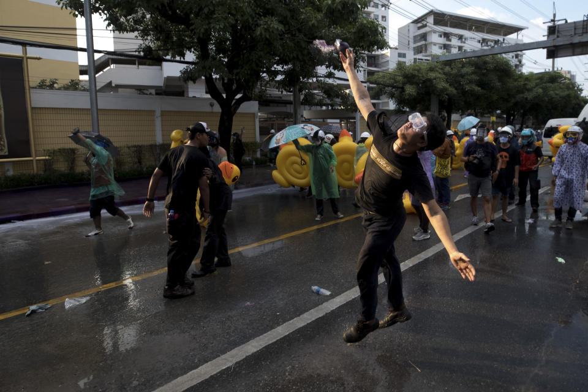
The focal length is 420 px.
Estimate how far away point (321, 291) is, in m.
4.37
